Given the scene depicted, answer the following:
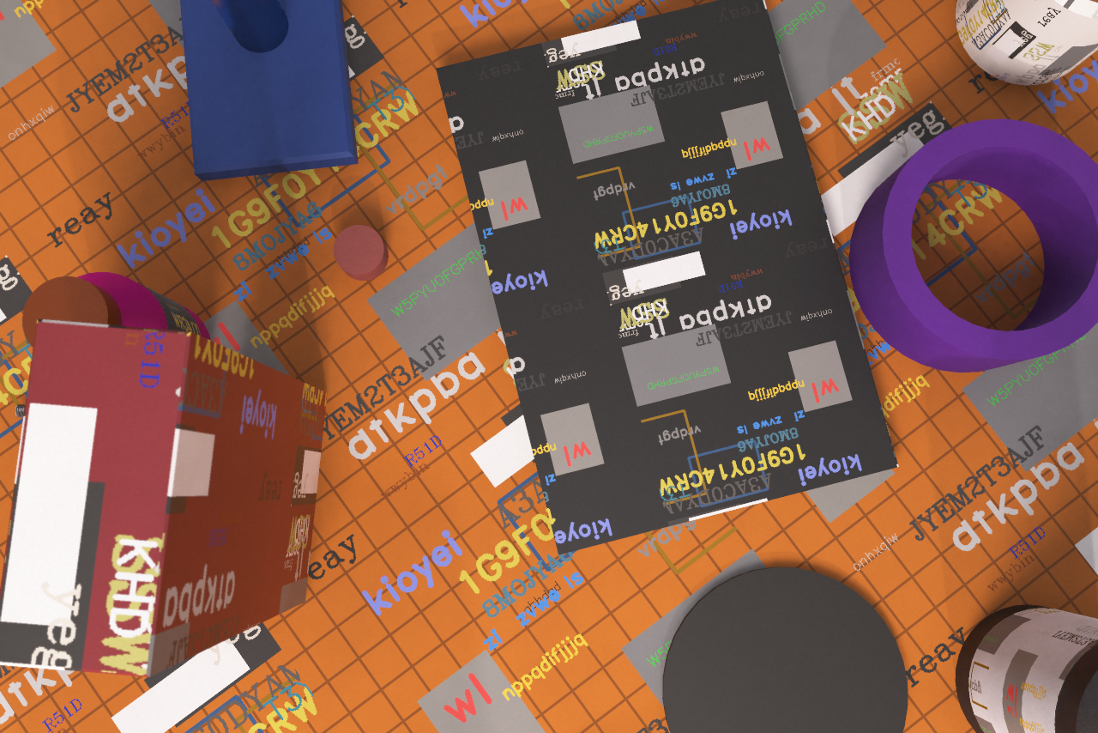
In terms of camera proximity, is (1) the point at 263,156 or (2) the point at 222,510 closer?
(2) the point at 222,510

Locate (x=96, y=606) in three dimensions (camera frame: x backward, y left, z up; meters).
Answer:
(-0.283, 0.117, -0.062)

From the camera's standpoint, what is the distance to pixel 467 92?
484 millimetres

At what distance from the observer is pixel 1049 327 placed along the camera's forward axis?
0.438 metres

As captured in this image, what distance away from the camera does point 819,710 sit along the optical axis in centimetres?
46.4

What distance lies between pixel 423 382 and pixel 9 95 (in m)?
0.229

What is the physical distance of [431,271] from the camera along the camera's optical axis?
487 millimetres

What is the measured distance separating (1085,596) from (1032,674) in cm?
9.0

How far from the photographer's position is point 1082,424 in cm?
48.2

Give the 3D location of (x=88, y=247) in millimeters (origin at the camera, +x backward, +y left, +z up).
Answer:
(-487, 204, 53)

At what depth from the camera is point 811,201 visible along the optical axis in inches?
18.91

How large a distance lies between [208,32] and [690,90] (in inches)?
8.43

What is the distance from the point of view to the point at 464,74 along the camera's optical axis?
485 mm

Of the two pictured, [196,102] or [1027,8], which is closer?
[1027,8]

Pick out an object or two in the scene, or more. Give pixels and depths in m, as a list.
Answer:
- cap (360, 252): 0.473 m
- book (663, 272): 0.476 m

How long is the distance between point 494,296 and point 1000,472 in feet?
0.768

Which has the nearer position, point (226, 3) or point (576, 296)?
point (226, 3)

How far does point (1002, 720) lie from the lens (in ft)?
1.390
